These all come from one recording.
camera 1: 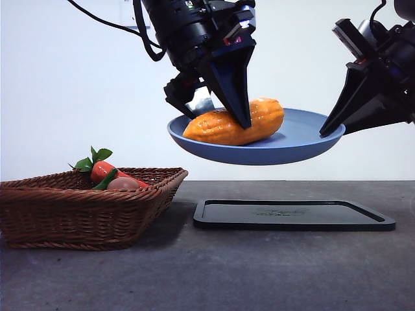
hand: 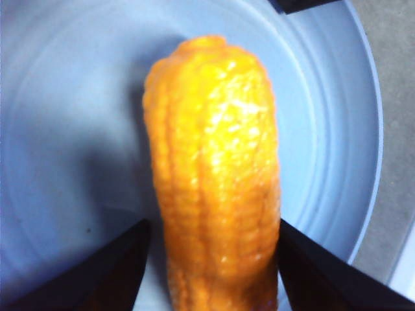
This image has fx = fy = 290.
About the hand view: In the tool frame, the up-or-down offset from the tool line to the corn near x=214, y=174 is 3.5 centimeters up.
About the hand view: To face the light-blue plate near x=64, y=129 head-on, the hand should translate 5.8 centimeters left and 4.0 centimeters up.
